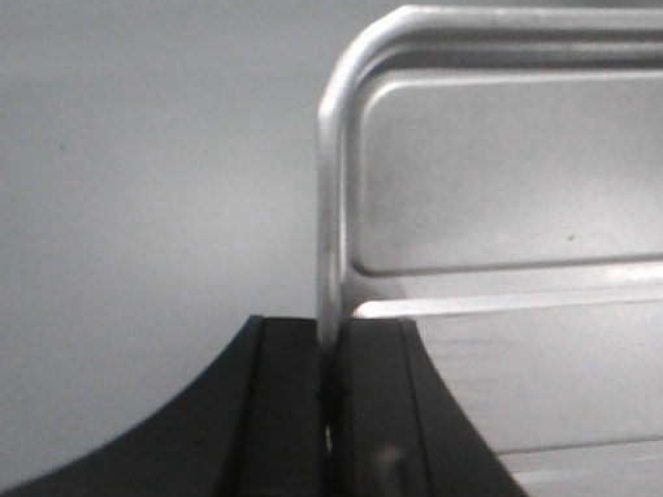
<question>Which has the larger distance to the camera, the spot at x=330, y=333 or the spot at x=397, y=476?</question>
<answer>The spot at x=330, y=333</answer>
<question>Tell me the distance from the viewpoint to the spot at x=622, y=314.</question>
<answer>15.3 centimetres</answer>
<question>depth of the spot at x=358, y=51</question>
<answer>12.0 centimetres</answer>
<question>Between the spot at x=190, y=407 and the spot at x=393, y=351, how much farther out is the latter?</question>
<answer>2.1 centimetres</answer>
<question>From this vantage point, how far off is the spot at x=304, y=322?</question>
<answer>11.8 centimetres</answer>
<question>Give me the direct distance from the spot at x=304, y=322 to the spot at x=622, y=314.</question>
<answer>8.1 centimetres</answer>
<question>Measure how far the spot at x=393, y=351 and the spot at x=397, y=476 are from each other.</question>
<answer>3.1 centimetres</answer>
